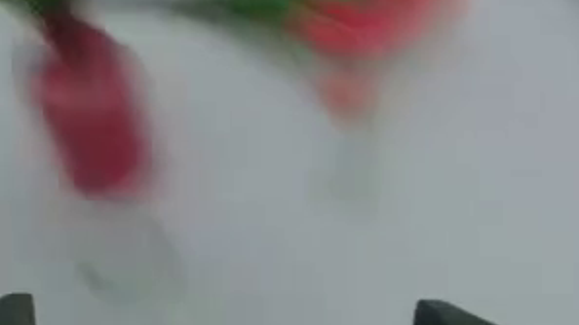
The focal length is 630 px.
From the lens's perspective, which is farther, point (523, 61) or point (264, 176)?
point (523, 61)

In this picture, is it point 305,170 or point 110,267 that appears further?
point 305,170

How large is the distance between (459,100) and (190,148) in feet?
0.565

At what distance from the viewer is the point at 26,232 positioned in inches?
14.09

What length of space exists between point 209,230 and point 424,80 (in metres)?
0.175

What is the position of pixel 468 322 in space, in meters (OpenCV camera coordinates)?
(0.026, 0.024, 0.099)

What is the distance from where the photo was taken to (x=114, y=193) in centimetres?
36.1

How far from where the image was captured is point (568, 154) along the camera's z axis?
40.6cm

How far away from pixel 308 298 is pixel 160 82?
0.595 feet

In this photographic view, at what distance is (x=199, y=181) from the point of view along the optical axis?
38.4 cm

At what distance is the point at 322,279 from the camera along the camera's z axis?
35.2cm

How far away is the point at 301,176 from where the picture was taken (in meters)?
0.390

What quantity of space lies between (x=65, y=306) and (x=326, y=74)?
226 millimetres

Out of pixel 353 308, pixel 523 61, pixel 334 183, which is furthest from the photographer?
pixel 523 61

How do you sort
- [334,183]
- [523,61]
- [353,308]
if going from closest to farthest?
[353,308] < [334,183] < [523,61]

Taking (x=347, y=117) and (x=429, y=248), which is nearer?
(x=429, y=248)

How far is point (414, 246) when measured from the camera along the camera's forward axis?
367mm

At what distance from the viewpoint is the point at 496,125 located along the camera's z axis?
0.417m

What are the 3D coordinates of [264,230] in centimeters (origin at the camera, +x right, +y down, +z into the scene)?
(-1.6, 4.0, 36.8)

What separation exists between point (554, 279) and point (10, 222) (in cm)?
30.9

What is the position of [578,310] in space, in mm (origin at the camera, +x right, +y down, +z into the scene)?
(146, 77, 351)

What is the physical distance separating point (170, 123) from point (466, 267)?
19.7 cm

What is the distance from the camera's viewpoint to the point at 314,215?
0.375 m
